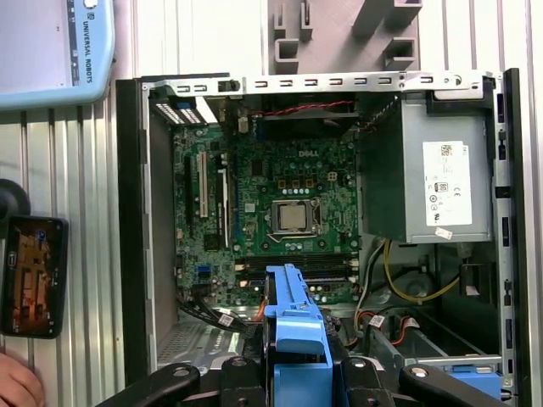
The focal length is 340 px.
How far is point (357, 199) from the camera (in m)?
0.45
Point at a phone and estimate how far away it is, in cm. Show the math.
Location: (36, 241)
Edges: (29, 337), (39, 217)
Apparent size = √((39 - 29)² + (337 - 217)²) = 120 px
Real size ≈ 16.4 cm
Distance from the camera = focal length · real size / apparent size = 340 · 16.4 / 120 = 46.5 cm
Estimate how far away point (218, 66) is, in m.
0.46
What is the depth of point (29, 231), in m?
0.45
